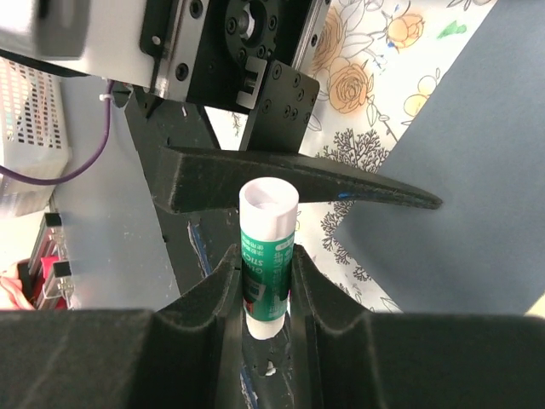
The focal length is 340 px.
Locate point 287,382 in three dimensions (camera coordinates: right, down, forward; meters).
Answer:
(0.010, 0.124, 0.238)

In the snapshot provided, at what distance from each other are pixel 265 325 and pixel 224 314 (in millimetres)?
68

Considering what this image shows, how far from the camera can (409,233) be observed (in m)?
0.168

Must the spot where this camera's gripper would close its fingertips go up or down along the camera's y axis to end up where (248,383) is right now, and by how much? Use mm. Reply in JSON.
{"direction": "down", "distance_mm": 121}

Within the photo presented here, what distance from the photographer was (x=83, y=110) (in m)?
0.537

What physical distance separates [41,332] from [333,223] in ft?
0.589

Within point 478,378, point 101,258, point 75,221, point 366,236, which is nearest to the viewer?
point 478,378

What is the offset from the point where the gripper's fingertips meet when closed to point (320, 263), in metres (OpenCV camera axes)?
(0.031, 0.016, 0.060)

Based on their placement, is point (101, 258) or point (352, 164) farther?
point (101, 258)

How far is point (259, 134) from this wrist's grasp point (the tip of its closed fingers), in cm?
5.3

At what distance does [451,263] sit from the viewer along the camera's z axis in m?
0.154

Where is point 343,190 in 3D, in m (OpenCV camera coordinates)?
(0.029, -0.007, 0.137)

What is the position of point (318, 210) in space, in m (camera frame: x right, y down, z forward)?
(0.029, 0.002, 0.209)

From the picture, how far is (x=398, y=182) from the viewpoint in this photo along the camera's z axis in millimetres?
159

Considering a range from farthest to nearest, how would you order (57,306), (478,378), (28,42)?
(57,306) → (28,42) → (478,378)

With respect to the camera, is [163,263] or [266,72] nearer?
[266,72]

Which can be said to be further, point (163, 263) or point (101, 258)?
point (101, 258)

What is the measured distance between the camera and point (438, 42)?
0.156 m

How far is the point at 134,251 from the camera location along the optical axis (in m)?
0.412

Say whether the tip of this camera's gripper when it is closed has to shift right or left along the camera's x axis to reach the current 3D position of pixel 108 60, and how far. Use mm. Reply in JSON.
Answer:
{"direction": "left", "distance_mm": 48}

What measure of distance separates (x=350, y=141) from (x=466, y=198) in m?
0.069

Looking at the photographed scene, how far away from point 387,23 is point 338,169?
89mm

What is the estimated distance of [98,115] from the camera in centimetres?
48.9

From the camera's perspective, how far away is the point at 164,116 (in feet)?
1.143

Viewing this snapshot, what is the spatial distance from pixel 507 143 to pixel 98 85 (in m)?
0.517

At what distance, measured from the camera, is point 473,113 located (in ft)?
0.479

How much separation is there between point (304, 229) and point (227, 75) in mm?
111
